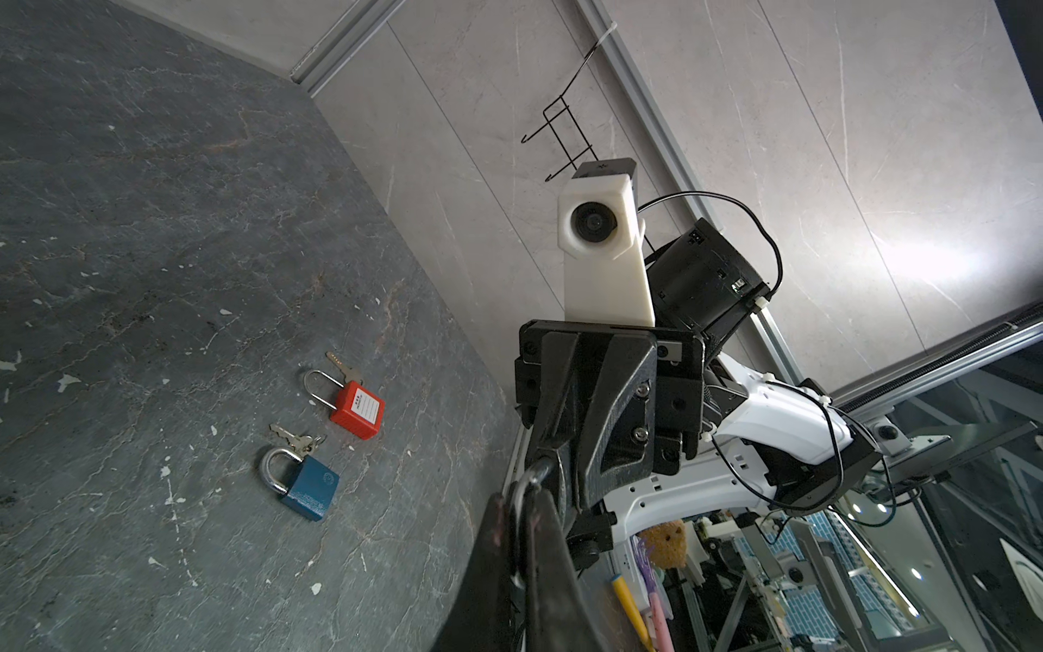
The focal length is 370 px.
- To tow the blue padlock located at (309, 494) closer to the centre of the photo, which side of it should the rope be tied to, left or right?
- Right.
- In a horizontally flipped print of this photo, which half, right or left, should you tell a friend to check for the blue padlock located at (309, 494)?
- Right.
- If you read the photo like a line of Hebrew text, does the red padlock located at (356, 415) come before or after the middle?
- After.
